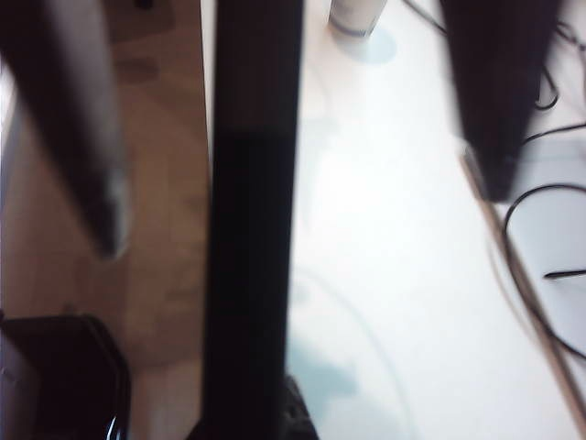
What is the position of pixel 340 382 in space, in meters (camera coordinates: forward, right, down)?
(0.294, 0.029, 0.115)

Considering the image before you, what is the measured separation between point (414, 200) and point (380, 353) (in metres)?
0.148

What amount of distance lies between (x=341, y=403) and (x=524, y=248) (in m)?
0.211

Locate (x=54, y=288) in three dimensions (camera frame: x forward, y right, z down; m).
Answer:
(1.096, -0.638, 0.182)

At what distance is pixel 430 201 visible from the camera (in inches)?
15.33

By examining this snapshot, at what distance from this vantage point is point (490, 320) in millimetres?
338

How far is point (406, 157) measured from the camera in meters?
0.412

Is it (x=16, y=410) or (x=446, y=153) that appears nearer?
(x=446, y=153)

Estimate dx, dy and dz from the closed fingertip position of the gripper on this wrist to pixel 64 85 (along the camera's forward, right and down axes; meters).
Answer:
(-0.026, -0.030, -0.059)

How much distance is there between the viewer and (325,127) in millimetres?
413

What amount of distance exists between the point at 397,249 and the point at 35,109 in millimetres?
317

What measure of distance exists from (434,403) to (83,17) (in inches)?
12.15

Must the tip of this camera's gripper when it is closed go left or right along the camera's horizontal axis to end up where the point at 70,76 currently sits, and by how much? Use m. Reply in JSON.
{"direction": "left", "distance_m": 0.029}

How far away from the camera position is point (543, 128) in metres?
0.470

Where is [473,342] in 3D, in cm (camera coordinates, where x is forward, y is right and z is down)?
(32.7, 13.7, 9.6)

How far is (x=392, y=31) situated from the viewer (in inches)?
20.15

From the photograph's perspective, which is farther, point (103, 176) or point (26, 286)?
point (26, 286)

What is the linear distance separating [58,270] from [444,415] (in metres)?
1.113

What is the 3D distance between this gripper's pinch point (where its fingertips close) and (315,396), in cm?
20.9

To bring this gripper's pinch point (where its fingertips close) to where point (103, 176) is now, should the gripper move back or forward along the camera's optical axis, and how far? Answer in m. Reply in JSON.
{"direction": "back", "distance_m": 0.020}

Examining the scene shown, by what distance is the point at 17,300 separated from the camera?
1.071 meters

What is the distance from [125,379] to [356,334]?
2.725 ft

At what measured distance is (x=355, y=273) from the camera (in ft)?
1.110

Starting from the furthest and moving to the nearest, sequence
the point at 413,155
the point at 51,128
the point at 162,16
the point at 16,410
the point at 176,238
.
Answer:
1. the point at 162,16
2. the point at 176,238
3. the point at 16,410
4. the point at 413,155
5. the point at 51,128

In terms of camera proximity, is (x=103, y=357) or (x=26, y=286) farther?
(x=26, y=286)

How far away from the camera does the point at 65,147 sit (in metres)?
0.072

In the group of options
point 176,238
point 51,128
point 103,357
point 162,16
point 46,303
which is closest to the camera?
point 51,128
